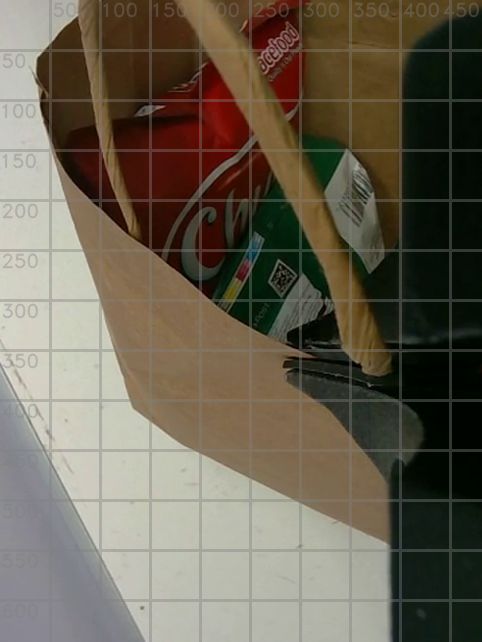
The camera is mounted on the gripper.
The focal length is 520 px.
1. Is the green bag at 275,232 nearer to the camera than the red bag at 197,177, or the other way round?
the red bag
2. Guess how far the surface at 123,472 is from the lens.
0.546 m
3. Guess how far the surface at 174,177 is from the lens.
0.220 m
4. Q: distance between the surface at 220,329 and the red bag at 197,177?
0.104 m
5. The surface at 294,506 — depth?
0.484 m
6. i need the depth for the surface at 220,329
0.146 m
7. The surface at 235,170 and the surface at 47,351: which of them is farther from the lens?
the surface at 47,351
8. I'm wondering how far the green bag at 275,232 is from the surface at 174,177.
0.073 m
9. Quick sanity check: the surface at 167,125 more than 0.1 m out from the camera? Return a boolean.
true
